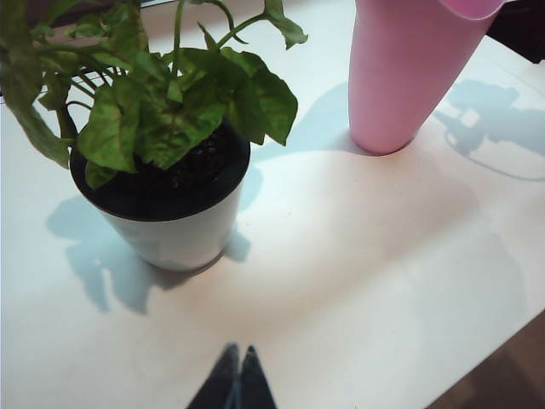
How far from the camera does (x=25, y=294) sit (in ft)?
1.15

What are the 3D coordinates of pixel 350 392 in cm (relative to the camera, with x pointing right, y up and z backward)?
(5.8, -15.4, -32.1)

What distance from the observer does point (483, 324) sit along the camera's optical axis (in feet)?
1.20

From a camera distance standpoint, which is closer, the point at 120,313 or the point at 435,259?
the point at 120,313

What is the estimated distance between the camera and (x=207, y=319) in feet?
1.15

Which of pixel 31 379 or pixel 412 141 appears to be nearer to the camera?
pixel 31 379

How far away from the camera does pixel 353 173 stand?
46.8cm

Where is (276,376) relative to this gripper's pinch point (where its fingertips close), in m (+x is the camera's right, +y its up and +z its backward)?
(0.006, -0.105, -0.230)

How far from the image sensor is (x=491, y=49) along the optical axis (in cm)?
65.7

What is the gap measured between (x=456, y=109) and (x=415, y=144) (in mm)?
107

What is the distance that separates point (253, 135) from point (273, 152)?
0.25 m

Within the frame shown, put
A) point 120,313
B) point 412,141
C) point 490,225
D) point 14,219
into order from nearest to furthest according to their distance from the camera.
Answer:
point 120,313 < point 14,219 < point 490,225 < point 412,141

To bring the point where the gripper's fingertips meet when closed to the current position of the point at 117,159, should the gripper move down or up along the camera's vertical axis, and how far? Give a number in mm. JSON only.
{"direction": "up", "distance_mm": 59}

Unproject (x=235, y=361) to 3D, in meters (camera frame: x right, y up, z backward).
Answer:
(-0.038, -0.133, -0.329)

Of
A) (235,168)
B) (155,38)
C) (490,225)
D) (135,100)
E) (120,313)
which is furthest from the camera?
(155,38)

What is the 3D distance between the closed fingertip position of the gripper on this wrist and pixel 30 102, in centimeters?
12.8

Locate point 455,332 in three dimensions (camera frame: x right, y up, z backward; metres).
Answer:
(0.161, -0.117, -0.358)

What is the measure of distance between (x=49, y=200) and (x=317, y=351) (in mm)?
316

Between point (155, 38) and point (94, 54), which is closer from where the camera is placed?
point (94, 54)

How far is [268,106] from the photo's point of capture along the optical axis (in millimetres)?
226

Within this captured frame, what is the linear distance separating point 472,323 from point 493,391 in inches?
2.32

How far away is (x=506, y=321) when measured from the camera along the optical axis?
368 mm

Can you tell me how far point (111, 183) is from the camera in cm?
27.5

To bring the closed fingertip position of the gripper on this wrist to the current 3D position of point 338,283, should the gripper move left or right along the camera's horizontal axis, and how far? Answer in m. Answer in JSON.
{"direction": "right", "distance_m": 0.067}

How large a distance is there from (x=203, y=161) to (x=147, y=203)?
0.06m

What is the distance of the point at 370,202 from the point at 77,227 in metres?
0.32

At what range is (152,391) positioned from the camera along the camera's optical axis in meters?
0.31
